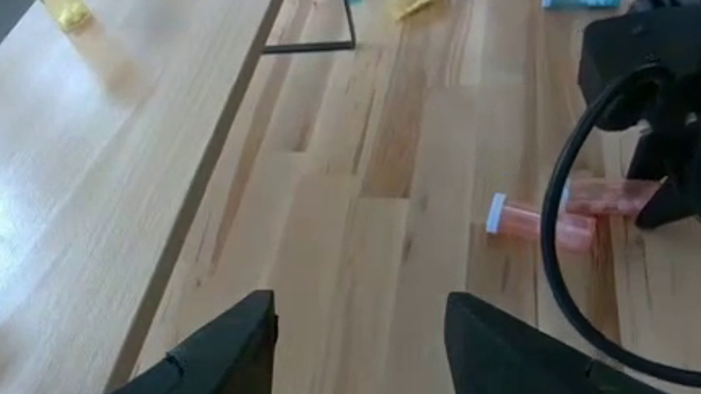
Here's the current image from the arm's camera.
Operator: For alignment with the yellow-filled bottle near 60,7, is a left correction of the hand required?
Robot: Yes.
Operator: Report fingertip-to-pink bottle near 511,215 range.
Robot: 27.1 cm.
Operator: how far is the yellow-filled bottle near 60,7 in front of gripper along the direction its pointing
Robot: 26.9 cm.
